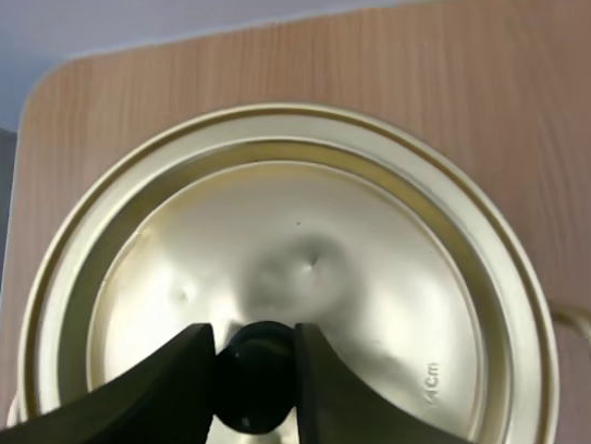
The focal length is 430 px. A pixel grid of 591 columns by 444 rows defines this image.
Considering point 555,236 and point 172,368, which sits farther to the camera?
point 555,236

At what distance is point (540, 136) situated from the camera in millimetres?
216

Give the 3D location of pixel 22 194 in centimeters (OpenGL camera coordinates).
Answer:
(-18.7, 1.9, -29.0)

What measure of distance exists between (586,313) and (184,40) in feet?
0.911

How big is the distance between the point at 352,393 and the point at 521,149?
0.190 metres

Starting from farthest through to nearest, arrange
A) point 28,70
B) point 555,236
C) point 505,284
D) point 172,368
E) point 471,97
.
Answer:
point 28,70
point 471,97
point 555,236
point 505,284
point 172,368

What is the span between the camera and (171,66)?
27.8cm

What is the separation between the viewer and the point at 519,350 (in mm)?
131

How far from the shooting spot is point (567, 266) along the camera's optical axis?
20.2 cm

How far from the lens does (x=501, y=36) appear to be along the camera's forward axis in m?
0.231

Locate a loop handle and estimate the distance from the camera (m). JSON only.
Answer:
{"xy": [586, 392], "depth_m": 0.190}

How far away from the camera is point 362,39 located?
25.0cm

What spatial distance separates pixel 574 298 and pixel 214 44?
25.0 cm

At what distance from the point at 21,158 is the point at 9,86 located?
72 millimetres

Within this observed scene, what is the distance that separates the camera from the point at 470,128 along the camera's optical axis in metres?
0.225

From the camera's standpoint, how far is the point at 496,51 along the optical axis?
0.753ft

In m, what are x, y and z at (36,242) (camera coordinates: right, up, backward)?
(-0.171, -0.013, -0.280)

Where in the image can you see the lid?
(315, 290)

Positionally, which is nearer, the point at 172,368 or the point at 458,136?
the point at 172,368
